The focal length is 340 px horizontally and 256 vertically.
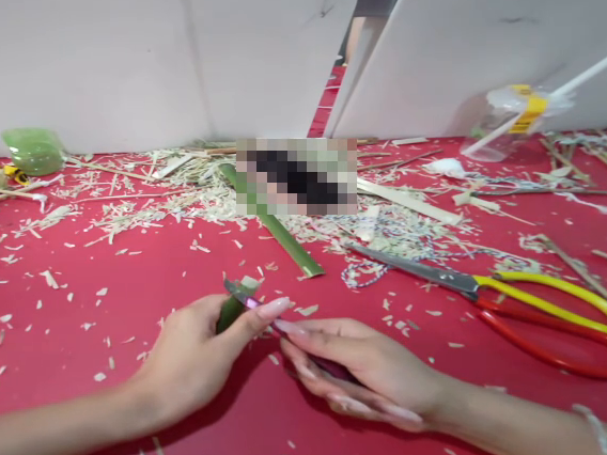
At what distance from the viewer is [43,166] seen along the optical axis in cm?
40.0

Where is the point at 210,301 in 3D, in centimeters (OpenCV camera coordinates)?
(-7.0, 7.3, 25.1)

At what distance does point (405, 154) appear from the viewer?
0.610 m

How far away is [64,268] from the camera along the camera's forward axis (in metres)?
0.295

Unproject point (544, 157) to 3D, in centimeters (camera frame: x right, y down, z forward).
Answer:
(36.4, -15.4, 66.6)

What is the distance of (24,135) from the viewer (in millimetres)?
360

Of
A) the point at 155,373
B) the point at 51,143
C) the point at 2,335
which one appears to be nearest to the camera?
the point at 155,373

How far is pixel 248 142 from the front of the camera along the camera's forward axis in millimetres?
481

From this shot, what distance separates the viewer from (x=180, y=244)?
355 millimetres

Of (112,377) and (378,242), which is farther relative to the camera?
(378,242)

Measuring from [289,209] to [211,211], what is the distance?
11.0 centimetres

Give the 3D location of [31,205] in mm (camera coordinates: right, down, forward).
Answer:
(-336, -34, 345)

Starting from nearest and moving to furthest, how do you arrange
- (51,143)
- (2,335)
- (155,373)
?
1. (155,373)
2. (2,335)
3. (51,143)

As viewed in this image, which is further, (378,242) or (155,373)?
(378,242)

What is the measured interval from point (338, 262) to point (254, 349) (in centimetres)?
15.0

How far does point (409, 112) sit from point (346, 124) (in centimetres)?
9.5

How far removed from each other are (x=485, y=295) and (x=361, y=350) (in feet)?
0.638

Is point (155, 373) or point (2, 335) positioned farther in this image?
point (2, 335)

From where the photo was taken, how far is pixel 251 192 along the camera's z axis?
489mm

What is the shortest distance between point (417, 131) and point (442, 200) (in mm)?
226

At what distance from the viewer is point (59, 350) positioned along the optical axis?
0.240 m

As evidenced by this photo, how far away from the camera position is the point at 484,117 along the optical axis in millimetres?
622

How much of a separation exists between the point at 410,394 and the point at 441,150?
53.0cm
